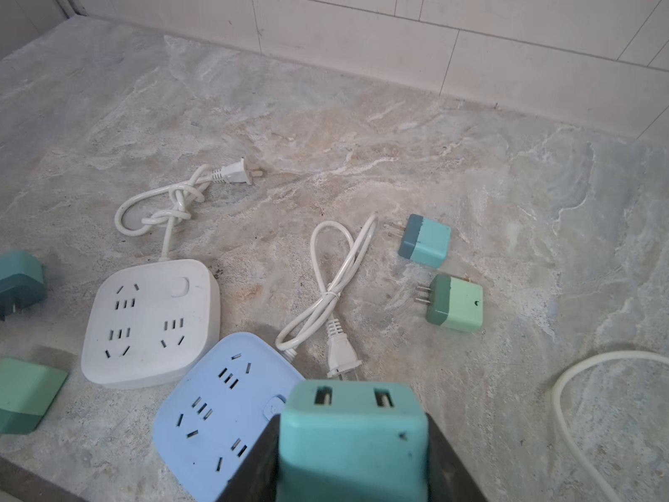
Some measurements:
Prompt: What's the camera depth reading for the spot at pixel (515, 439) in metres?
Response: 0.217 m

Prompt: What's the camera depth reading for the spot at pixel (216, 303) in metres?
Response: 0.260 m

Prompt: What's the camera depth reading for the spot at pixel (421, 402) in metres?
Response: 0.232 m

